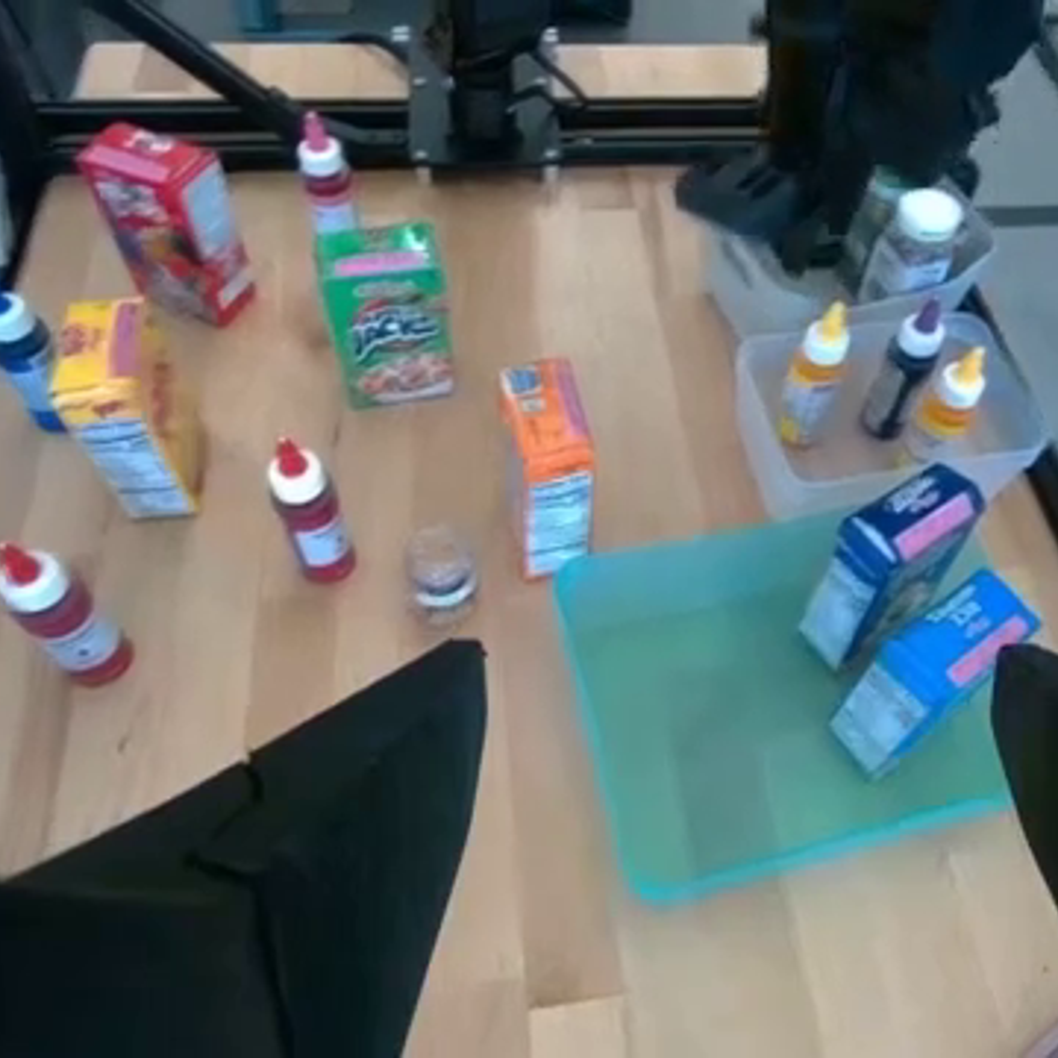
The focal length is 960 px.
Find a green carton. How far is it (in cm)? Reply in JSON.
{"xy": [380, 263], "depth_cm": 56.8}
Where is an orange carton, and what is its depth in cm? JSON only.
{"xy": [551, 439], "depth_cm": 50.5}
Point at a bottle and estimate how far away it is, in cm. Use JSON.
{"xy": [39, 589], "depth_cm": 46.2}
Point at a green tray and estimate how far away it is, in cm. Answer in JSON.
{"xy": [739, 792], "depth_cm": 53.6}
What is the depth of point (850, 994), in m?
0.483
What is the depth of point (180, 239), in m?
0.630
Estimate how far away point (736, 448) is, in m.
0.674
